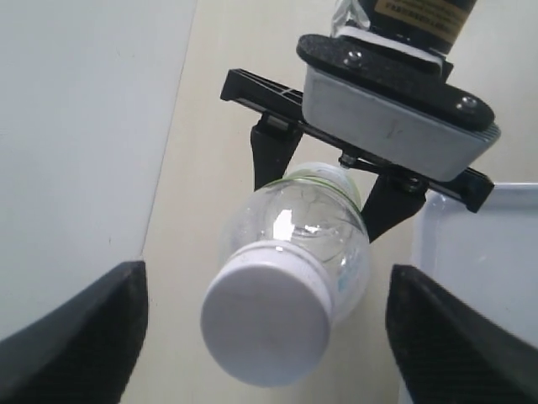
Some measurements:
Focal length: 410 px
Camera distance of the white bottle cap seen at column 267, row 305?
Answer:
~10.6 centimeters.
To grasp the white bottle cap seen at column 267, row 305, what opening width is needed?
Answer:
~3.4 centimeters.
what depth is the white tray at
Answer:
~30.1 centimeters.
